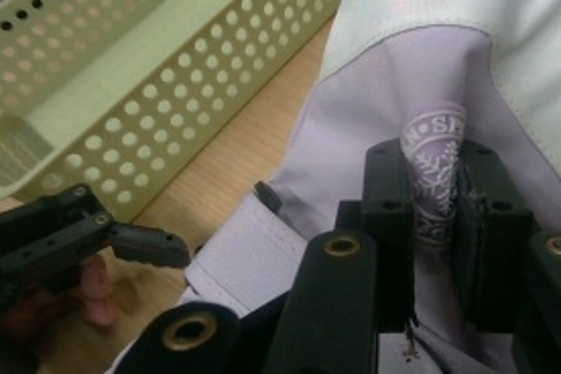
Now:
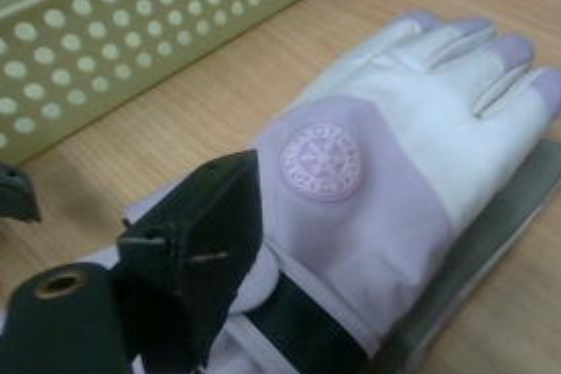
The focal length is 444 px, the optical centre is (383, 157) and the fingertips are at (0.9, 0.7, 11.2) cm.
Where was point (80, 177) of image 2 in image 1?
[192, 214]
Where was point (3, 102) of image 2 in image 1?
[125, 166]
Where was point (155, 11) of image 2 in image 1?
[220, 62]
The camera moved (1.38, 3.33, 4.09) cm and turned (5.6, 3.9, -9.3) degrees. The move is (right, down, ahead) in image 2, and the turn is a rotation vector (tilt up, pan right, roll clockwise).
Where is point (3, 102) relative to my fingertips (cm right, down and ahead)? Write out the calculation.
In image 1: (125, 166)
Lens distortion: small
Corrected for the turn = (125, 166) rotated by (-5.6, -3.9, 9.3) degrees = (81, 164)
Parallax in x = 81 - 3 = 78 px
Pixels from centre = 81 - 383 = -302 px
Depth = (focal length · move right - pixels from centre · move ahead) / parallax = (444 · 1.38 - (-302) · 4.09) / 78 = (612.72 - (-1235.18)) / 78 = 1847.9 / 78 = 23.7 cm
Right of the camera ≈ -20.6 cm
Down from the camera ≈ -3.0 cm
Offset = (right, down, depth) - fingertips = (-20.6, -3.0, 23.7) - (0.9, 0.7, 11.2) = (-21.5, -3.7, 12.5) cm
Between the fingers? no
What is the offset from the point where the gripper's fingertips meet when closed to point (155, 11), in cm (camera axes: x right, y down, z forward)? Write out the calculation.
In image 1: (220, 62)
Lens distortion: small
Corrected for the turn = (220, 62) rotated by (-5.6, -3.9, 9.3) degrees = (203, 77)
Parallax in y = 77 - 11 = 66 px
Pixels from centre = 77 - 157 = -80 px
Depth = (focal length · move down - pixels from centre · move ahead) / parallax = (444 · 3.33 - (-80) · 4.09) / 66 = (1478.52 - (-327.2)) / 66 = 1805.72 / 66 = 27.4 cm
Right of the camera ≈ -14.2 cm
Down from the camera ≈ -9.2 cm
Offset = (right, down, depth) - fingertips = (-14.2, -9.2, 27.4) - (0.9, 0.7, 11.2) = (-15.1, -9.9, 16.2) cm
Between the fingers? no
